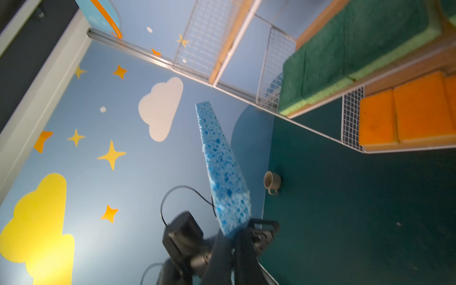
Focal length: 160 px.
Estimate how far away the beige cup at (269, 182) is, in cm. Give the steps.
Real span ~ 7.2 cm
Opposite edges: (263, 180), (280, 186)
Span in the image = sqrt((280 - 263)**2 + (186 - 180)**2) = 18 px
Depth = focal length * real span / span in the image = 160 * 7.2 / 18 = 64.0 cm
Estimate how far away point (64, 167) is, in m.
0.605
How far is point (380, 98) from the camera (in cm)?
37.2
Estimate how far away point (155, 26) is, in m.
0.592
